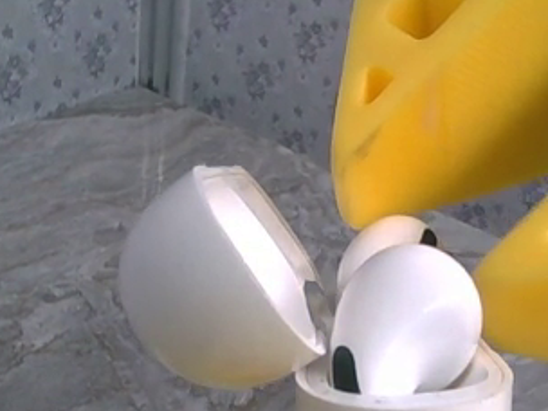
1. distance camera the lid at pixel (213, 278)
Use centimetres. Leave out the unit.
6.0
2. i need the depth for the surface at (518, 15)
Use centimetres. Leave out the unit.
10.0
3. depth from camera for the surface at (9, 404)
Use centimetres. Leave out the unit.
43.5
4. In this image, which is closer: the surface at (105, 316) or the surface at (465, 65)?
surface at (465, 65)
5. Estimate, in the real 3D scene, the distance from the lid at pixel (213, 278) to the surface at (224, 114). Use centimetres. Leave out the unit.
84.9
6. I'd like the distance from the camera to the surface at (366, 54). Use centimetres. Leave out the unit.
10.4
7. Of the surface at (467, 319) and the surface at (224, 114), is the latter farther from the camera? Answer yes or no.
Yes
